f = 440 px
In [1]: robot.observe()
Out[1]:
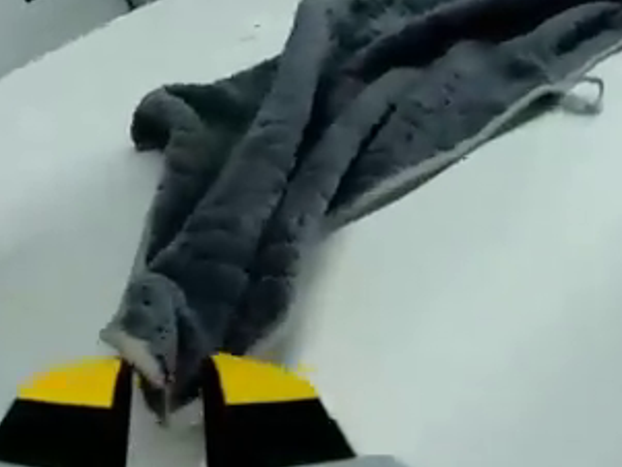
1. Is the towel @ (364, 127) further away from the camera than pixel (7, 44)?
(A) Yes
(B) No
B
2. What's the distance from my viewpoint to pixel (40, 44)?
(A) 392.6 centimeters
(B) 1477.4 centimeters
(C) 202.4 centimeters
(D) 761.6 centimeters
C
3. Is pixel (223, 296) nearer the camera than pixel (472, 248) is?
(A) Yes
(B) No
A
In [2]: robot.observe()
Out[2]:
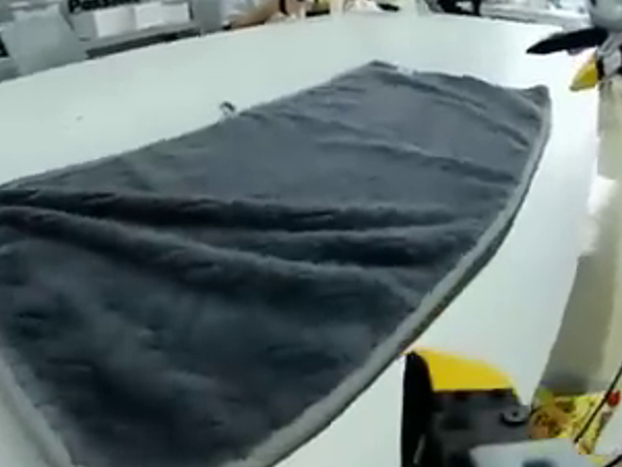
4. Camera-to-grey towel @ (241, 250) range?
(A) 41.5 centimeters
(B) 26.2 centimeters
B
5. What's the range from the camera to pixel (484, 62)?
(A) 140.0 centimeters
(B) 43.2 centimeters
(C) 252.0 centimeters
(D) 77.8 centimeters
D
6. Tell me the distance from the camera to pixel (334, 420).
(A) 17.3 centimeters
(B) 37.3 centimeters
A
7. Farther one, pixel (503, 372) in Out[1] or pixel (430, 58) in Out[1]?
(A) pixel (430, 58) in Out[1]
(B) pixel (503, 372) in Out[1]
A
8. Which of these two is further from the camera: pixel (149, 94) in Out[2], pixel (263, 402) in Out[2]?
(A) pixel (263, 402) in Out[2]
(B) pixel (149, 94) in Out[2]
B
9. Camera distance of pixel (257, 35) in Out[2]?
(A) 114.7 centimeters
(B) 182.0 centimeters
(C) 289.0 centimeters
A
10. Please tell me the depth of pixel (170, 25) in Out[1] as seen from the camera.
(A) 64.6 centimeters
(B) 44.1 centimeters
A
